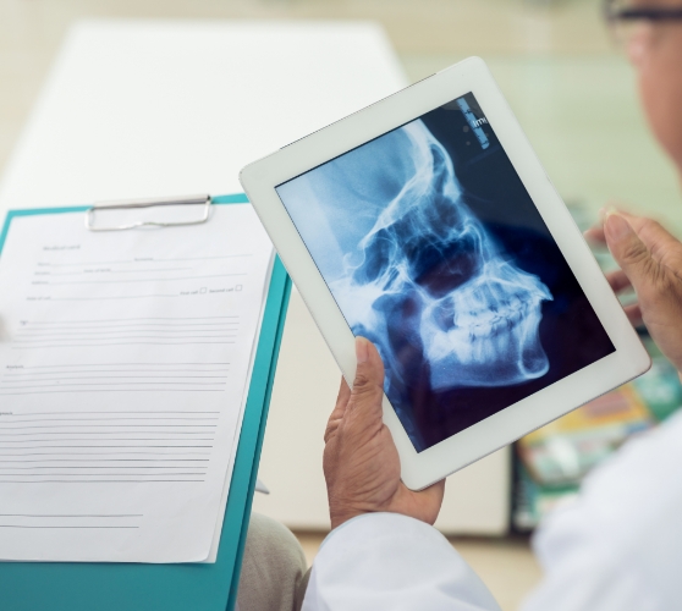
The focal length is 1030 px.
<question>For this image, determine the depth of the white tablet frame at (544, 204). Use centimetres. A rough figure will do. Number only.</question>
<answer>75</answer>
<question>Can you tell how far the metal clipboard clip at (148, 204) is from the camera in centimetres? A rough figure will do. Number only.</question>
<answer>80</answer>
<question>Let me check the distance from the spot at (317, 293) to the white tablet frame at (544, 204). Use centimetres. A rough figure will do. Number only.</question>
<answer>18</answer>
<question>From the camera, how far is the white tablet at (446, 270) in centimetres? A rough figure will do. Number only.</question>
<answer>73</answer>
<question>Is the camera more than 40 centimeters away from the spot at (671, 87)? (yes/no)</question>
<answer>yes</answer>
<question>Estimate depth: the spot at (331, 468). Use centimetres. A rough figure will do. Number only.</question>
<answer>74</answer>
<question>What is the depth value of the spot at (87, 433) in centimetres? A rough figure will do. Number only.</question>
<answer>72</answer>
